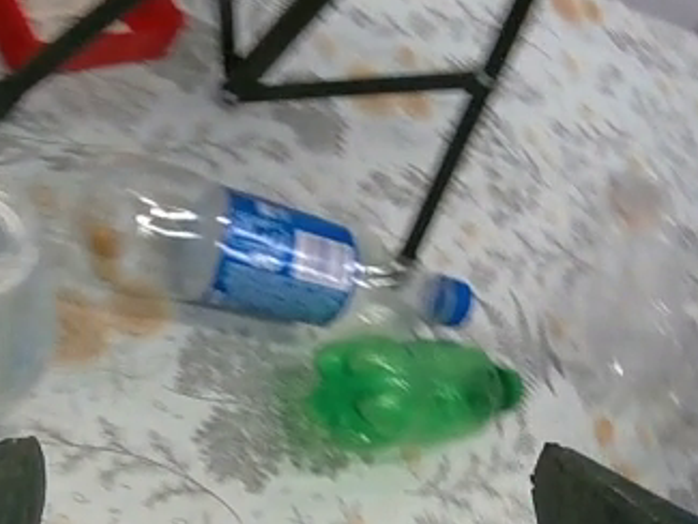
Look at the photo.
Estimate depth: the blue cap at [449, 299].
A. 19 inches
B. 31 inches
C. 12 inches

A

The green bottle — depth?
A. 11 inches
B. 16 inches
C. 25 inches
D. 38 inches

B

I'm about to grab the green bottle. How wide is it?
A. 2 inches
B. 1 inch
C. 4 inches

A

